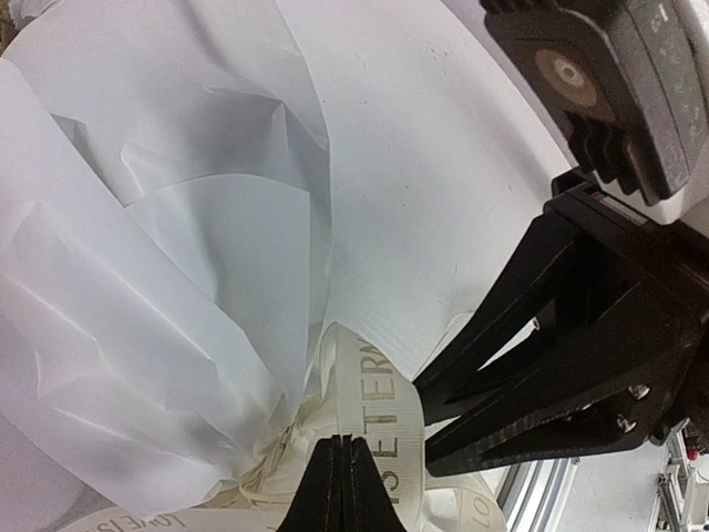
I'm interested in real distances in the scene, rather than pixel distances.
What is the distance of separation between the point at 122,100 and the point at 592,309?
0.568ft

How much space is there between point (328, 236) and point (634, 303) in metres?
0.180

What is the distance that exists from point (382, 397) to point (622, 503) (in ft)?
1.752

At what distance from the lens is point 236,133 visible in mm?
129

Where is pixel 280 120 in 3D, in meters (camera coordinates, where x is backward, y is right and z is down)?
(-0.136, -0.025, -0.053)

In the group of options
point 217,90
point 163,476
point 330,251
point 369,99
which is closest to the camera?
point 163,476

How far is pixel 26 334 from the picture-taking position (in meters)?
0.073

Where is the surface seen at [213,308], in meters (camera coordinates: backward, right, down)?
(-0.112, -0.041, 0.015)

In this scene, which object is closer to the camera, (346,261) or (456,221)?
(346,261)

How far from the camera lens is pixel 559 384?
0.080 meters

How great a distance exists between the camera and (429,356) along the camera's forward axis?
0.818 ft

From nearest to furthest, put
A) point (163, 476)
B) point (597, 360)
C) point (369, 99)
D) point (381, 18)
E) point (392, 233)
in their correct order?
point (597, 360), point (163, 476), point (392, 233), point (369, 99), point (381, 18)

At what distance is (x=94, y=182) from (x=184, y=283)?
0.042 meters

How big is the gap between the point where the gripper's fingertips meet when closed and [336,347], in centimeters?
3.6

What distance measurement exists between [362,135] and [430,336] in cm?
15.6

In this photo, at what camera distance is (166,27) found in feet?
0.359

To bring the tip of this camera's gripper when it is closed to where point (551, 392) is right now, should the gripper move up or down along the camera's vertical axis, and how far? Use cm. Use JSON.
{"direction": "up", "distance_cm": 1.9}

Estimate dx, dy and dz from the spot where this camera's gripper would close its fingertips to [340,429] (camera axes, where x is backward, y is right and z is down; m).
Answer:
(-0.006, -0.002, -0.004)

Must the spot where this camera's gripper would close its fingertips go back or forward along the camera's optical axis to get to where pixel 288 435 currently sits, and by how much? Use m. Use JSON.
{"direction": "forward", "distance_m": 0.028}

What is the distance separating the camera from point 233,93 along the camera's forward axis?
0.407ft

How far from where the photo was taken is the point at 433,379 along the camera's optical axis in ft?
0.360

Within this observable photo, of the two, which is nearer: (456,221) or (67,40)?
(67,40)

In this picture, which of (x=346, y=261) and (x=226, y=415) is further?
(x=346, y=261)

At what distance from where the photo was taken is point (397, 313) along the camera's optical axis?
0.803ft

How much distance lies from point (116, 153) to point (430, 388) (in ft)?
0.413

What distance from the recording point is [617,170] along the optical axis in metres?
0.065

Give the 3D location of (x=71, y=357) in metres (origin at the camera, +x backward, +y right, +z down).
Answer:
(-0.081, -0.073, 0.026)
